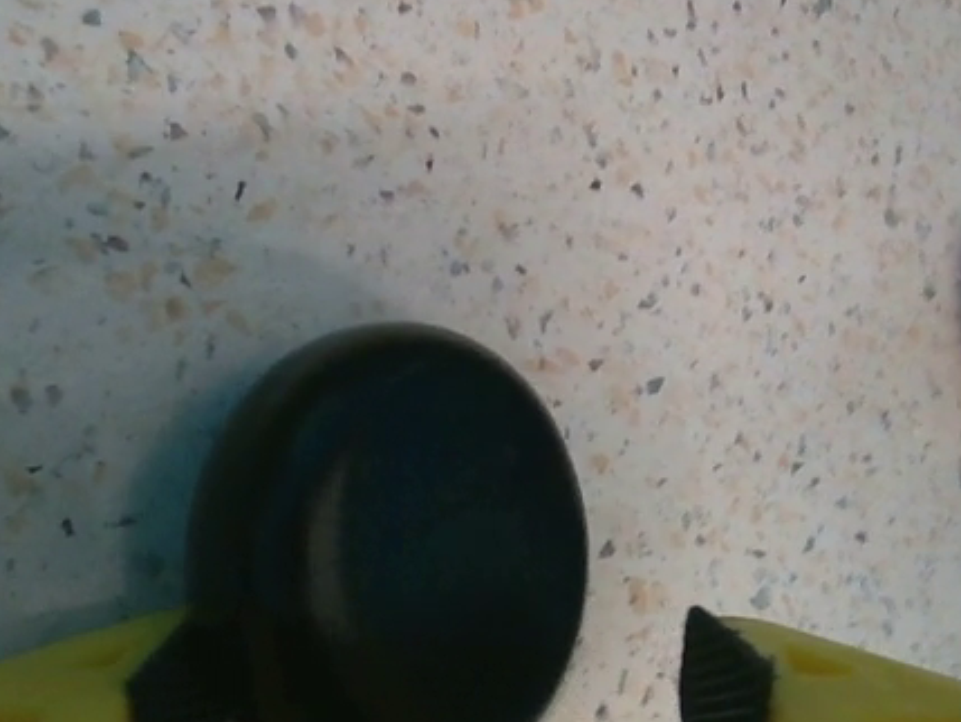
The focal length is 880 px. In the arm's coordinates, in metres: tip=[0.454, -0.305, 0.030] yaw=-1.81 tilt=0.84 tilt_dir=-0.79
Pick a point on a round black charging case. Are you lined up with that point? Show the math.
Round black charging case: at (397, 554)
Spot straight below the gripper: (450, 660)
Offset right in the image ~ -0.008 m
Offset up in the image ~ 0.010 m
Image right, in the arm's axes = (cos(yaw), sin(yaw)) = (cos(-1.81), sin(-1.81)) = (-0.237, -0.972)
Image up, in the arm's axes = (-sin(yaw), cos(yaw)) = (0.972, -0.237)
Move = offset right * image right + offset up * image up = -0.008 * (-0.237, -0.972) + 0.010 * (0.972, -0.237) = (0.012, 0.005) m
Goal = tip + move = (0.454, -0.305) + (0.012, 0.005) = (0.466, -0.300) m
Distance to move = sqrt(0.012**2 + 0.005**2) = 0.013 m
Lined up (within 0.02 m)? 0.013 < 0.02, so yes
